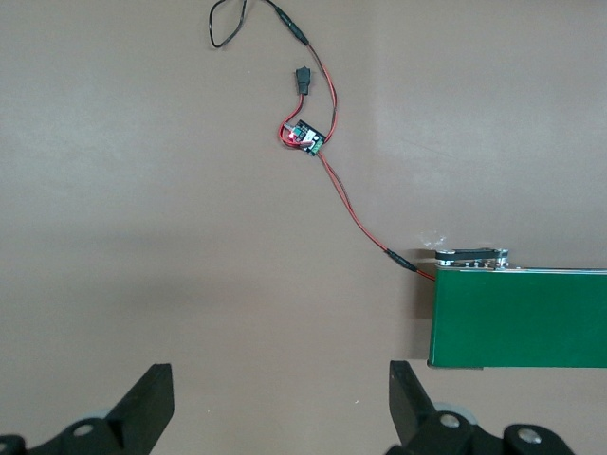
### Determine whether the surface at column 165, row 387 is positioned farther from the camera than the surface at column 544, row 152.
no

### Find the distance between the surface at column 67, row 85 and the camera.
54.6 centimeters

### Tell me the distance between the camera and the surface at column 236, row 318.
60.3 centimeters

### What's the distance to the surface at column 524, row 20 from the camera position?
55.3 centimeters

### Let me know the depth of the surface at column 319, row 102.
56.1 centimeters

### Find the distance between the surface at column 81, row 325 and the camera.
59.6 centimeters

